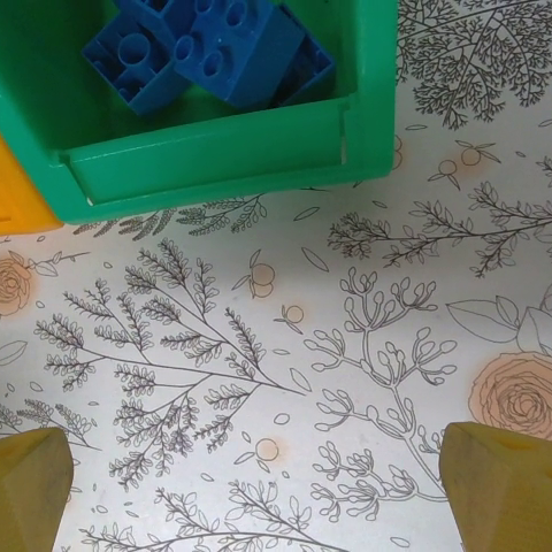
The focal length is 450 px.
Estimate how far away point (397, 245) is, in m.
0.171
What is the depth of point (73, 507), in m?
0.194
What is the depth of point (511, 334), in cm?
16.2
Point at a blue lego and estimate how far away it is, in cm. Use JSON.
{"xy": [307, 81], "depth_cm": 16.1}
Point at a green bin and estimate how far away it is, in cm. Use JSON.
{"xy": [100, 161], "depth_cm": 14.7}
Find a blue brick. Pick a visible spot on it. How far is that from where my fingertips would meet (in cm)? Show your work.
Where the fingertips would meet: at (256, 446), depth ≈ 9.3 cm
Blue brick: at (240, 46), depth ≈ 14.0 cm
Ahead = object depth - fingertip depth = 14.0 - 9.3 = 4.7 cm
Right of the fingertips ≈ -0.4 cm
Down from the fingertips ≈ -10.7 cm
Total distance = sqrt(ahead^2 + right^2 + down^2) = sqrt(4.7^2 + (-0.4)^2 + (-10.7)^2) = 11.7 cm
